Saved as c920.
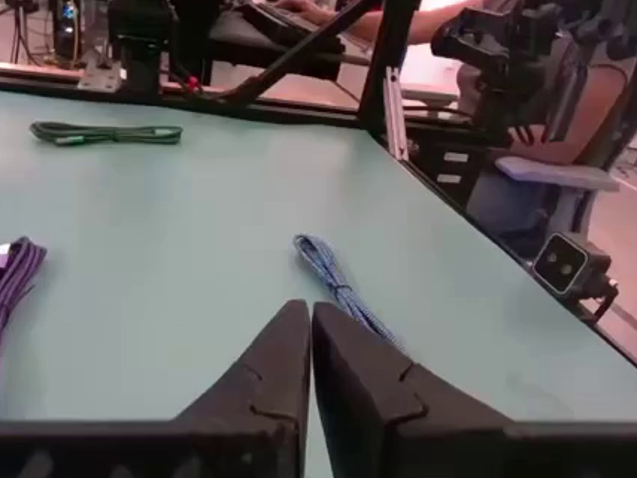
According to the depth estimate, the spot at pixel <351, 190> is 27 inches from the camera.
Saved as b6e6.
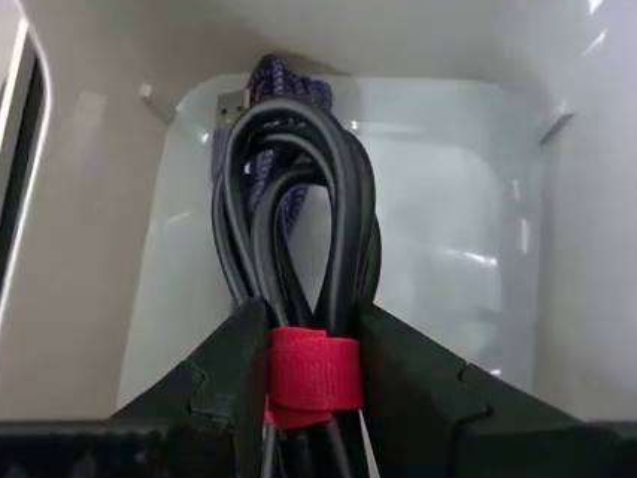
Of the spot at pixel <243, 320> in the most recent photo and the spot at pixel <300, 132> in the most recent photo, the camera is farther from the spot at pixel <300, 132> in the most recent photo.
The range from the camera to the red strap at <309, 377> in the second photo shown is 3 inches.
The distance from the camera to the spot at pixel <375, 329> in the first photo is 16 inches.
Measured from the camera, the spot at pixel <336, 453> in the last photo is 4 inches away.
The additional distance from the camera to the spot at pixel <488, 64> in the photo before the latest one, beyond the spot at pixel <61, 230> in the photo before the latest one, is 23 inches.
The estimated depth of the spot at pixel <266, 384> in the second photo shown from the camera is 4 inches.
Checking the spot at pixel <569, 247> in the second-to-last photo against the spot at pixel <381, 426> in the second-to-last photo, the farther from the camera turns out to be the spot at pixel <569, 247> in the second-to-last photo.
